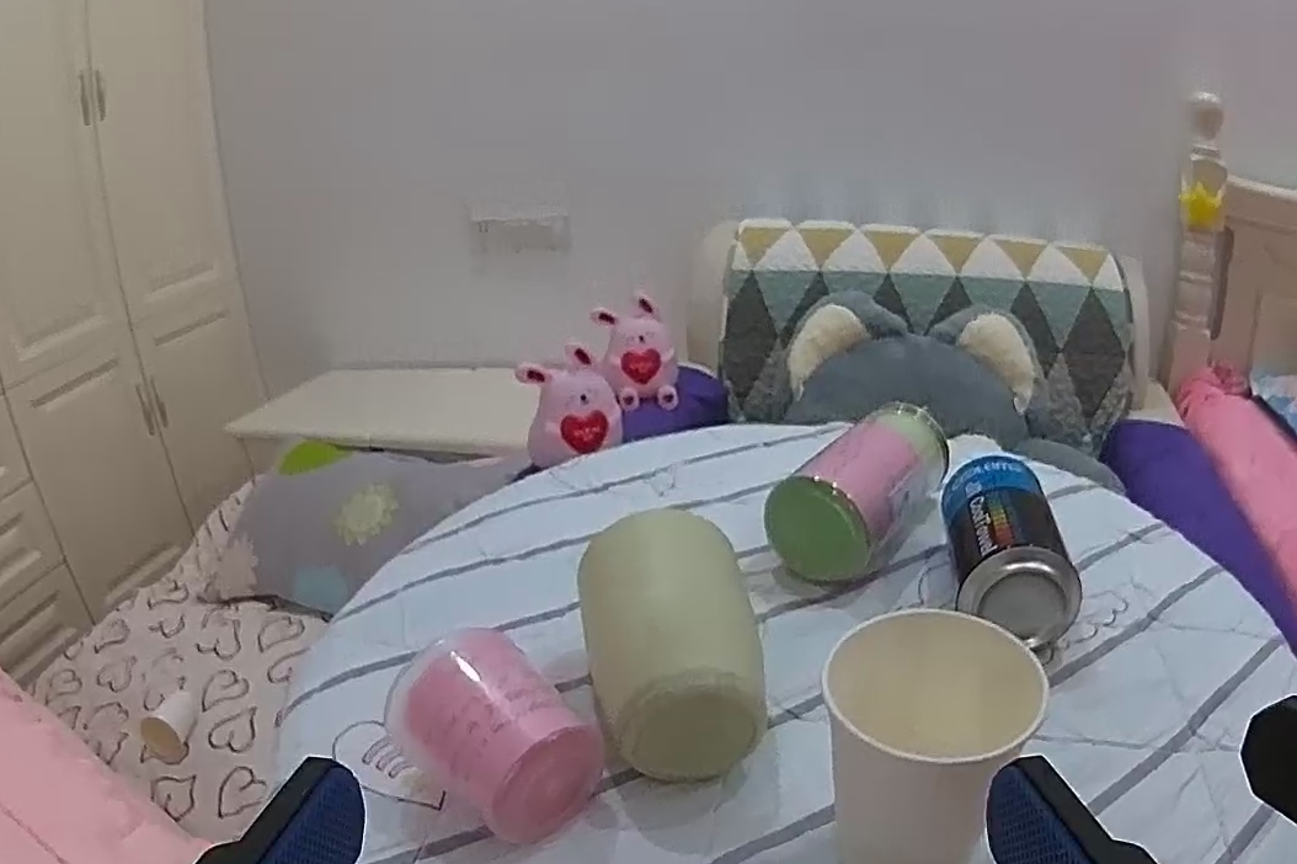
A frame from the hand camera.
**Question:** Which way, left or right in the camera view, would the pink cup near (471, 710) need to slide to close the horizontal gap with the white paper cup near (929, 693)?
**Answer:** Right

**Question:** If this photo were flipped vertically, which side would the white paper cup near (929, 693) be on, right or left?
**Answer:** Right

